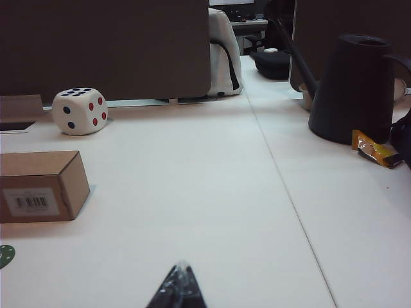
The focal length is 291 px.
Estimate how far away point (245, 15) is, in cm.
357.7
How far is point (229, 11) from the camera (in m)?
3.493
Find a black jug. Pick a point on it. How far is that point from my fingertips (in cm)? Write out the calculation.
Where the fingertips would meet: at (181, 266), depth ≈ 9.6 cm
Black jug: at (352, 88), depth ≈ 49.4 cm
Forward = object depth - fingertip depth = 49.4 - 9.6 = 39.8 cm
Right of the fingertips ≈ 25.0 cm
Down from the fingertips ≈ -14.5 cm
Total distance = √(forward² + right² + down²) = √(39.8² + 25.0² + (-14.5)²) = 49.2 cm
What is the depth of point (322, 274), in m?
0.283
